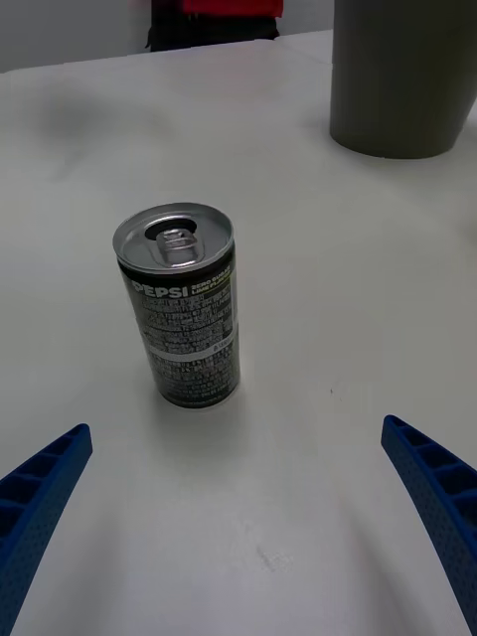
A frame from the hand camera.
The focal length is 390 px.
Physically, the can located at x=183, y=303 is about 10.9 cm in length.
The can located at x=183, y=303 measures 4.7 cm across.
